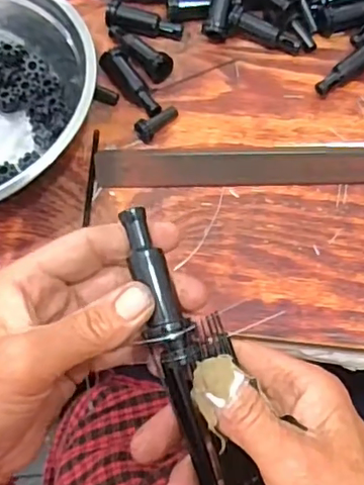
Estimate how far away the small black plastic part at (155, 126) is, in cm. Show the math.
Endpoints: (138, 139), (173, 106)
True size ≈ 3.9 cm
Apparent size = √((173 − 138)² + (139 − 106)²) = 48 px
Focal length ≈ 570 px
Distance from the camera = focal length × true size ÷ apparent size = 570 × 3.9 ÷ 48 = 46.3 cm
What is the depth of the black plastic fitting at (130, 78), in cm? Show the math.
Endpoints: (105, 51), (153, 115)
True size ≈ 6.7 cm
Apparent size = √((153 − 105)² + (115 − 51)²) = 80 px
Distance from the camera = focal length × true size ÷ apparent size = 570 × 6.7 ÷ 80 = 47.7 cm
